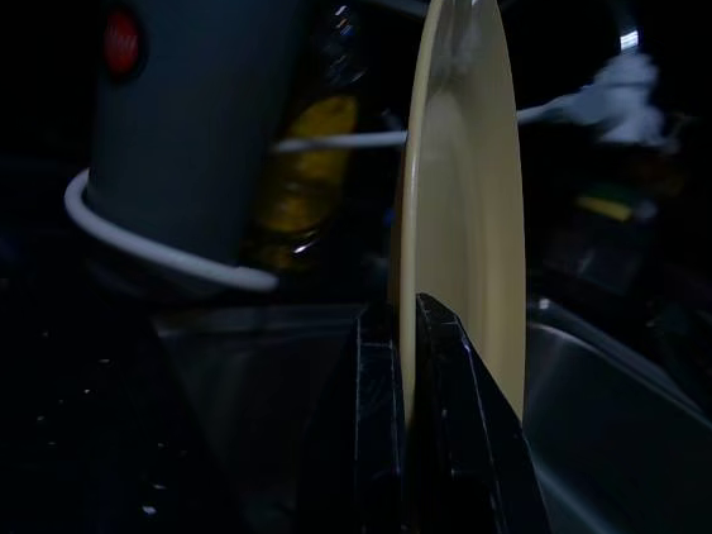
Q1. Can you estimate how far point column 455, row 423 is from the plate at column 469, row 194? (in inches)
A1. 6.4 inches

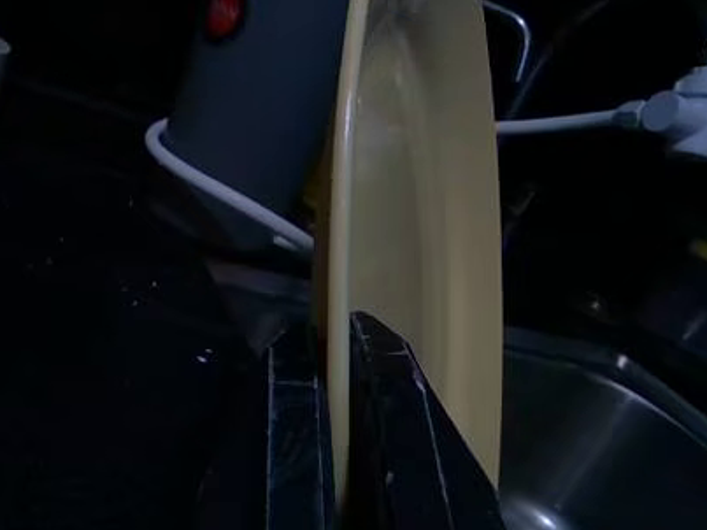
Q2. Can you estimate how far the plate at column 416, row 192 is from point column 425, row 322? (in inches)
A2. 1.6 inches

